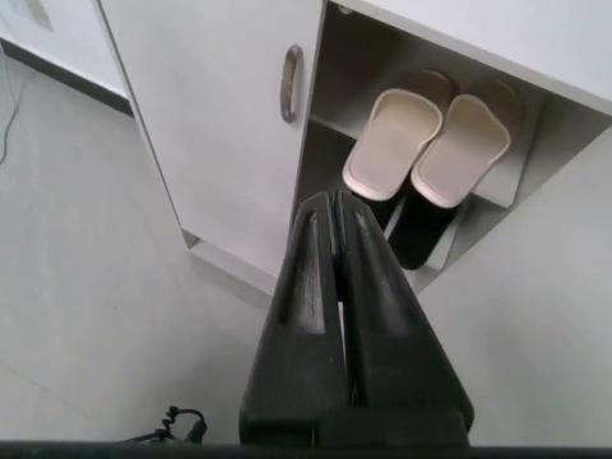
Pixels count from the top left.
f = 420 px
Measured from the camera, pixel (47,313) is 98.5cm away.
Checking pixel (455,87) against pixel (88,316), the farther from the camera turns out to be pixel (88,316).
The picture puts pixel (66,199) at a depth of 110.6cm.
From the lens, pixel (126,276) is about 101.6cm away.
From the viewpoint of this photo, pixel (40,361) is 94.6cm away.
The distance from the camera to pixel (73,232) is 106.6cm.
